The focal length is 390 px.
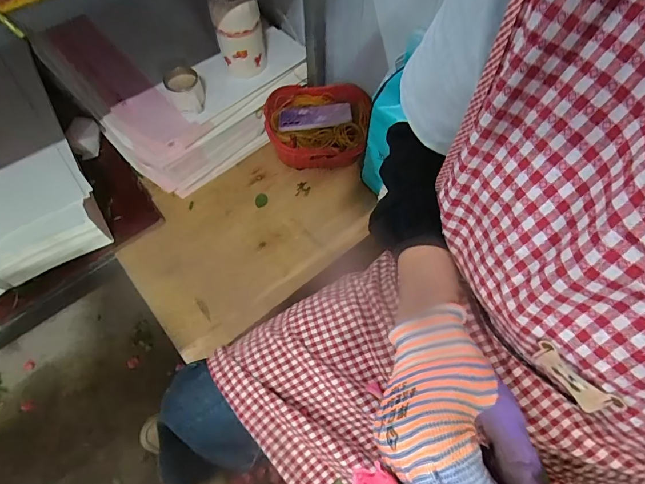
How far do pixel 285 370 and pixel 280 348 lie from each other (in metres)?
0.027

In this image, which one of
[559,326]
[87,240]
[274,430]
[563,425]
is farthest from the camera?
[87,240]

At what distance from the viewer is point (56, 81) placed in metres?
0.867

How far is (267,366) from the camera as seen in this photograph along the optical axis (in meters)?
0.478

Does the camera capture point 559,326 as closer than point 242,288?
Yes

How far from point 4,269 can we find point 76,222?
145 millimetres

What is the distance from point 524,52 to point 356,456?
0.412 metres

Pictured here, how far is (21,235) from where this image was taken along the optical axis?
26.64 inches

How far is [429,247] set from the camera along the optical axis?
12.29 inches

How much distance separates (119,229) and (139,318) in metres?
0.387

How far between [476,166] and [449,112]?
0.062m

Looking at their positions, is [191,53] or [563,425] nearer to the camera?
[563,425]

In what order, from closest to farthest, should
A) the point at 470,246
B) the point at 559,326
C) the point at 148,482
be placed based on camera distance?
the point at 559,326
the point at 470,246
the point at 148,482

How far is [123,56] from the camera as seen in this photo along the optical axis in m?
0.780

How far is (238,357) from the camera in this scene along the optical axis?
501 millimetres

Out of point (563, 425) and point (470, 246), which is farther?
point (563, 425)

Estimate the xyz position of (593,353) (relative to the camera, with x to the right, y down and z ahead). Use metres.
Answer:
(0.136, 0.056, 0.193)

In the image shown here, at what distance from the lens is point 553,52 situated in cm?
18.1

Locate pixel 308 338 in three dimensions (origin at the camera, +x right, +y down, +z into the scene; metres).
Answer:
(-0.017, 0.119, 0.478)

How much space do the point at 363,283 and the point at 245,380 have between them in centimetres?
18.8

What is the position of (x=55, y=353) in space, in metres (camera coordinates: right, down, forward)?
(-0.701, 0.294, 1.027)

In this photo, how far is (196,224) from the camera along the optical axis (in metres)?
0.847

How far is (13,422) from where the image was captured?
92.5cm
